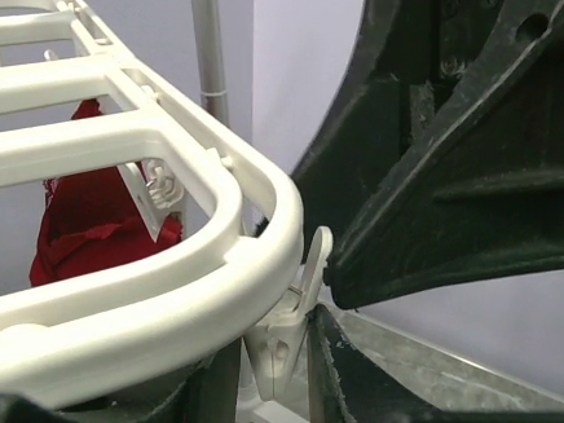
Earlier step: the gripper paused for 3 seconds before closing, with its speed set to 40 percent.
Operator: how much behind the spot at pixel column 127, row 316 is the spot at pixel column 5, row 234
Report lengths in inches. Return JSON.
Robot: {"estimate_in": 17.4}
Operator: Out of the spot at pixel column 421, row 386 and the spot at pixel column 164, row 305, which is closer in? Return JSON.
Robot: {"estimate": "spot at pixel column 164, row 305"}
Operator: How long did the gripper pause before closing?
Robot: The gripper paused for 3 seconds before closing.
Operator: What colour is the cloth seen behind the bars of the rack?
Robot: Dark red
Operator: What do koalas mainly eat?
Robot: Koalas mainly eat eucalyptus leaves.
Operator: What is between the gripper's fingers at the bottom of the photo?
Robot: A white plastic clip
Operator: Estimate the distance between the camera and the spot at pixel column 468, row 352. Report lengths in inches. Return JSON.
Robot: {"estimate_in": 29.0}
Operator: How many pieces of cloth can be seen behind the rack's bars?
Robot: One
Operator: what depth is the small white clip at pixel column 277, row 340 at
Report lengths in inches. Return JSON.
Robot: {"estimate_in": 5.2}
